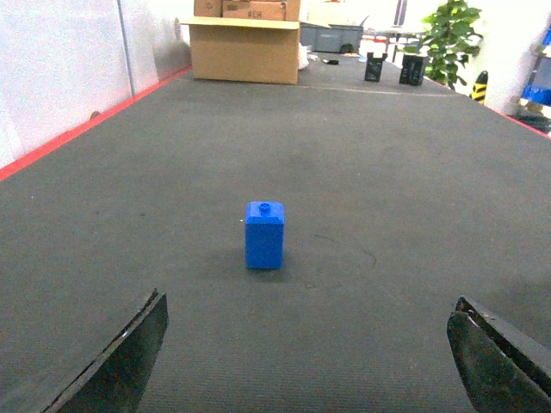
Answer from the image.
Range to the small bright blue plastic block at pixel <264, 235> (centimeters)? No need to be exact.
40cm
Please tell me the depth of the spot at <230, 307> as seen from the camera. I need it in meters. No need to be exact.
0.37m
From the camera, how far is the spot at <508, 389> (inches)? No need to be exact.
3in
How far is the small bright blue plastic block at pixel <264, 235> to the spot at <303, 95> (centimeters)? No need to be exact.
104cm
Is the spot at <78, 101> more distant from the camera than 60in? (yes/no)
no
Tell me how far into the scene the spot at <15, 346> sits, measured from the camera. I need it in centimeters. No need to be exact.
32cm
